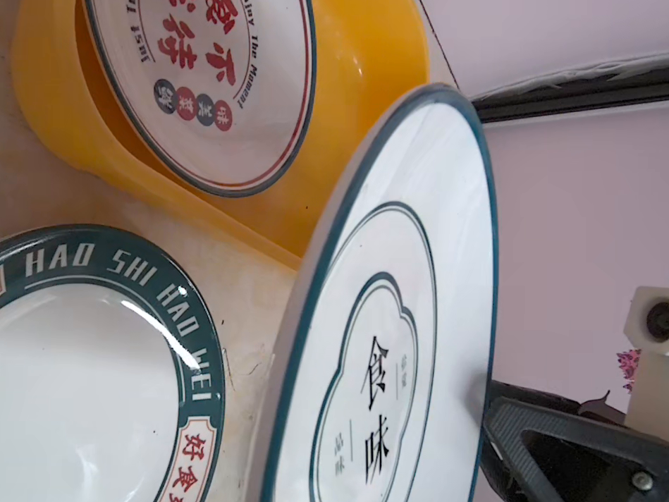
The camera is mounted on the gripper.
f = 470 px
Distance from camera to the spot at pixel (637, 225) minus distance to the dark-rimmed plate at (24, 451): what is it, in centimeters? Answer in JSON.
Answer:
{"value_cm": 62.5}
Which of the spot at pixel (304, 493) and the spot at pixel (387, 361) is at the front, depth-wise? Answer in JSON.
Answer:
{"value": "spot at pixel (304, 493)"}
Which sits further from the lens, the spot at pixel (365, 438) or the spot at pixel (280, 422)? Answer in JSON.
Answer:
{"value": "spot at pixel (365, 438)"}
